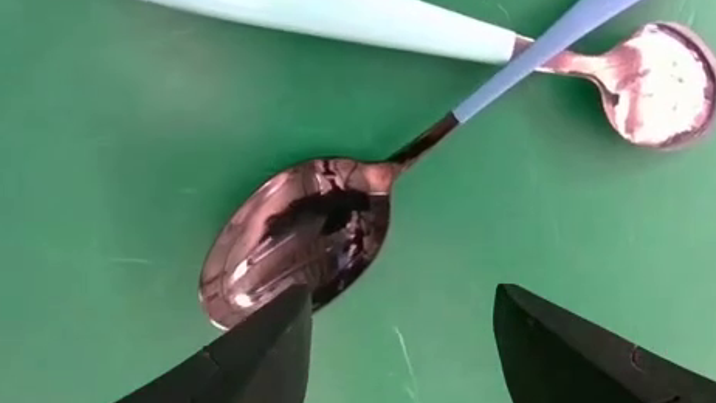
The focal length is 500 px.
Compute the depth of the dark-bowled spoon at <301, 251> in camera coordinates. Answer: 5.7 inches
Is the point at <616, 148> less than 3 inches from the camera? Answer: nope
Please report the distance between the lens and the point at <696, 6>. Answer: 6.5 inches
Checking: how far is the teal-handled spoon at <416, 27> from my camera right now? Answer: 5.8 inches
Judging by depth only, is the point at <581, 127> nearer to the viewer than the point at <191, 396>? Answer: nope
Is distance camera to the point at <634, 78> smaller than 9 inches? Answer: yep
